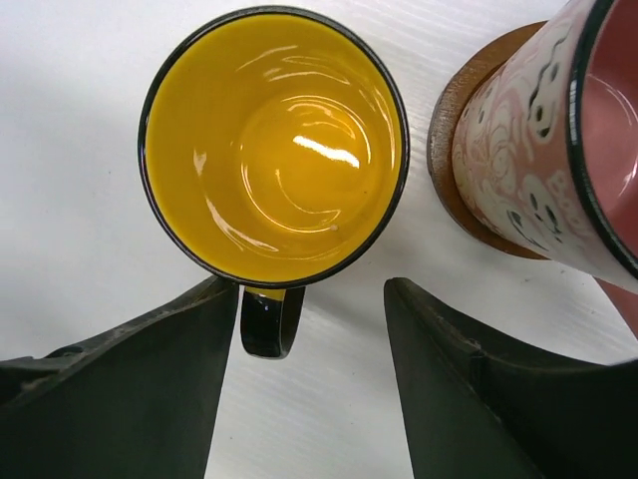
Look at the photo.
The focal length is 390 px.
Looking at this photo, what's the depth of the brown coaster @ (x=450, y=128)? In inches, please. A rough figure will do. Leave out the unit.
7
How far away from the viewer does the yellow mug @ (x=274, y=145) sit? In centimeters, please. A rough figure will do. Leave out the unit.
15
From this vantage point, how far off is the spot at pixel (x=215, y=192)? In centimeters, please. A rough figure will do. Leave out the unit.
14
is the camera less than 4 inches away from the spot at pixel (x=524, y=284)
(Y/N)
N.
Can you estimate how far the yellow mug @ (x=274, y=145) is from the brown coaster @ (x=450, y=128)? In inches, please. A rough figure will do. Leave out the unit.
3
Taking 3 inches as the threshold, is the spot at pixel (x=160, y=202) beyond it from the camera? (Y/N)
Y.
